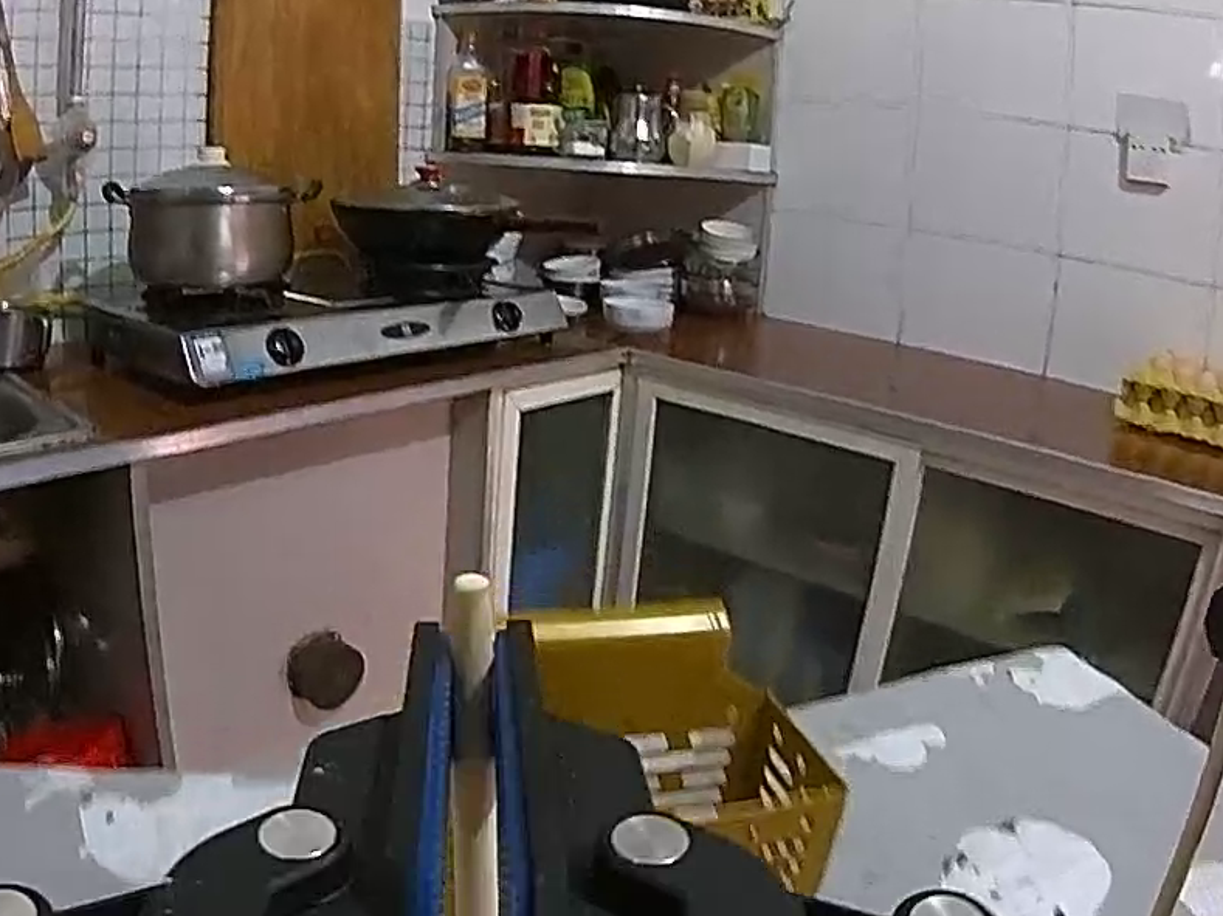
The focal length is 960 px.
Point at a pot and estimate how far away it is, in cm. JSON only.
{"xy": [206, 223], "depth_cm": 125.8}
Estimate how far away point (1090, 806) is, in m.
0.45
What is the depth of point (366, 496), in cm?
138.3
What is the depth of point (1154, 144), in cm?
139.1
